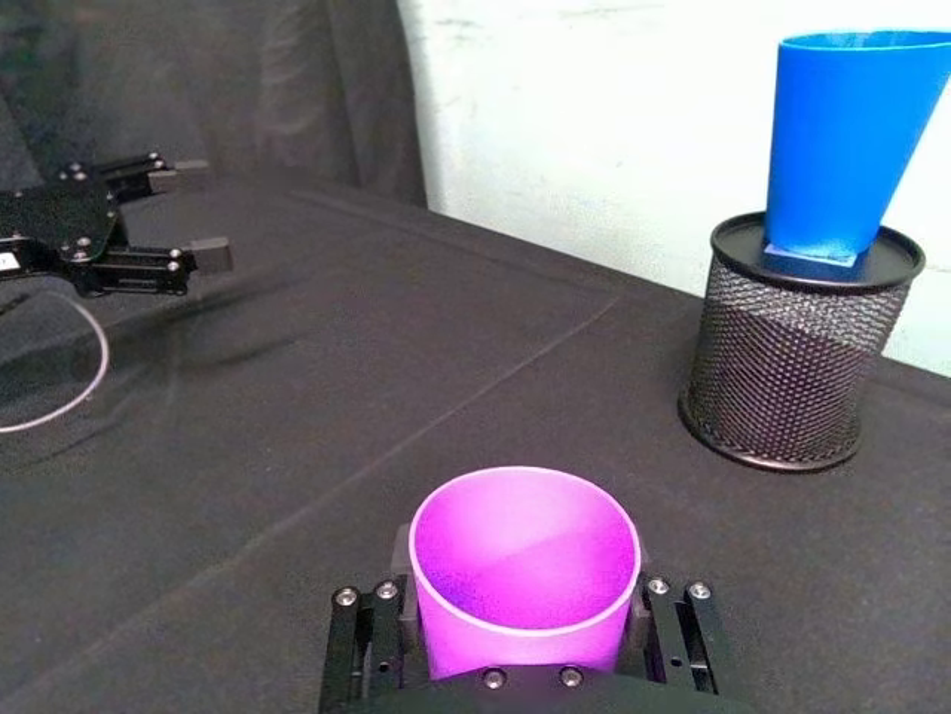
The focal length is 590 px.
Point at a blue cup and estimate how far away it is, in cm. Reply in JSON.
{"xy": [856, 92], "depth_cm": 21.0}
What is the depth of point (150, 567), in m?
0.252
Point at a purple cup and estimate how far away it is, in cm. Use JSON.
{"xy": [526, 554], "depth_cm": 16.3}
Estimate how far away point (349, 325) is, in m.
0.424
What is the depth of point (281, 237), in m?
0.583
